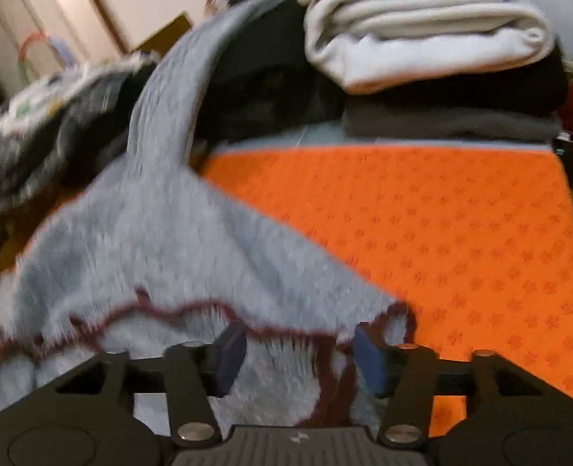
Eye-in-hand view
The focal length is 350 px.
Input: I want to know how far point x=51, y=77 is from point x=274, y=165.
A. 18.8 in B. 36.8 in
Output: A. 18.8 in
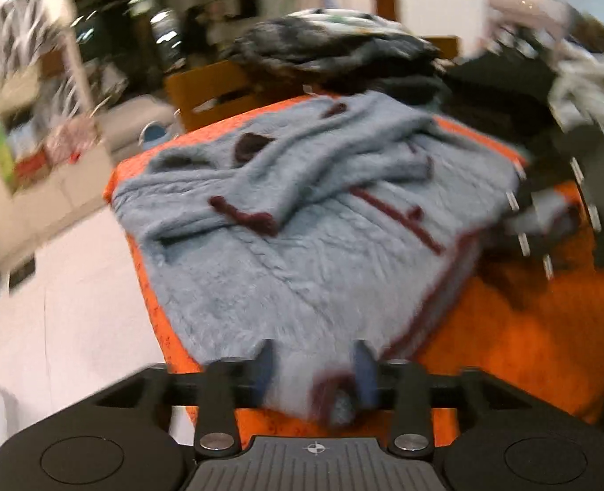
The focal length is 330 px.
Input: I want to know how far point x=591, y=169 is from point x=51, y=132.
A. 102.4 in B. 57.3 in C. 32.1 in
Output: A. 102.4 in
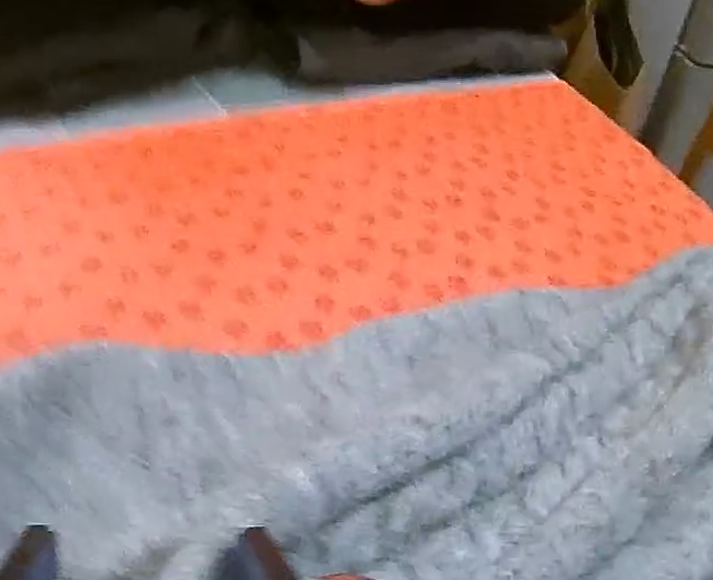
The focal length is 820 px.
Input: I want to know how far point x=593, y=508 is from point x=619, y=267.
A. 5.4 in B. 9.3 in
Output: B. 9.3 in
